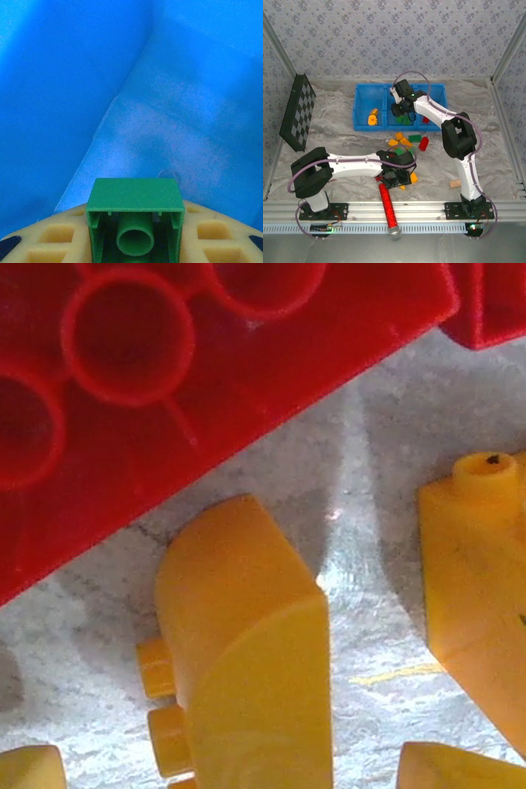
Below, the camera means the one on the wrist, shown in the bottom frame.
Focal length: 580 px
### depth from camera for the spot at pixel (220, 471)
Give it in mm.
About 89 mm

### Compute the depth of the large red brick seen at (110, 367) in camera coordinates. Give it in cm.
About 6.4 cm

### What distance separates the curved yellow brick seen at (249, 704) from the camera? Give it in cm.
About 6.9 cm

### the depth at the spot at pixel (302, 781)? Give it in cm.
About 7.7 cm

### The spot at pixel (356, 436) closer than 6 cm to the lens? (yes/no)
No

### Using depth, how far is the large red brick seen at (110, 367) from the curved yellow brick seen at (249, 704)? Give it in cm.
About 4.3 cm

